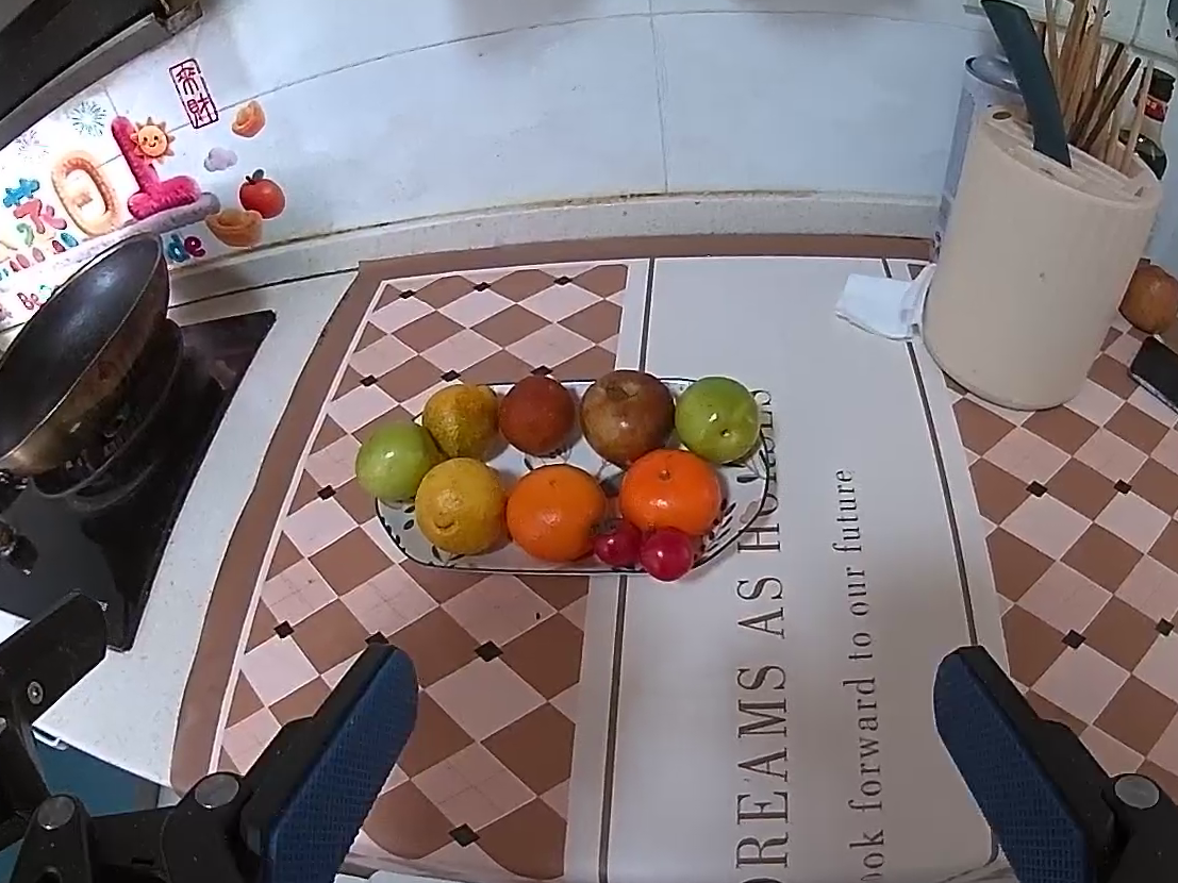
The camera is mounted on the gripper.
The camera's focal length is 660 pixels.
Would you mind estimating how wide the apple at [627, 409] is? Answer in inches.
Maybe 2.4 in.
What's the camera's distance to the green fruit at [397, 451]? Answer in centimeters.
About 40.5 cm from the camera.
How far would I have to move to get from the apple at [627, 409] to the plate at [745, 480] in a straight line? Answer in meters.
About 0.091 m.
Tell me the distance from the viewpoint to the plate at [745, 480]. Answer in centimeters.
It's about 43.5 cm away.
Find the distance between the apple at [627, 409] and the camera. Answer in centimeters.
Roughly 41.9 cm.
